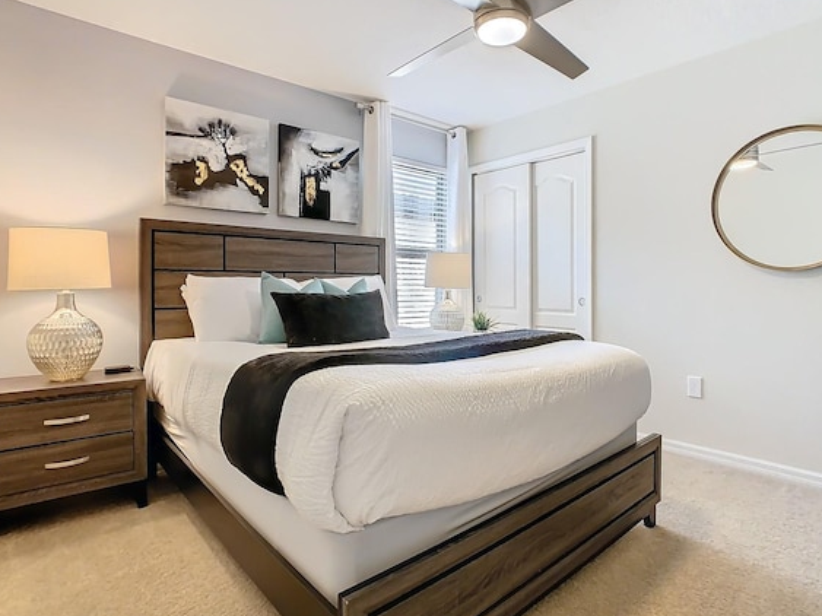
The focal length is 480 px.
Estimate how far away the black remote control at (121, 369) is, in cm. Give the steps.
Opposite edges: (103, 371), (135, 368)
True span across the view: about 17.2 cm
Apparent span = sqrt((135 - 103)^2 + (371 - 368)^2) = 32 px
Distance from the camera = focal length * true span / apparent span = 480 * 17.2 / 32 = 258.0 cm
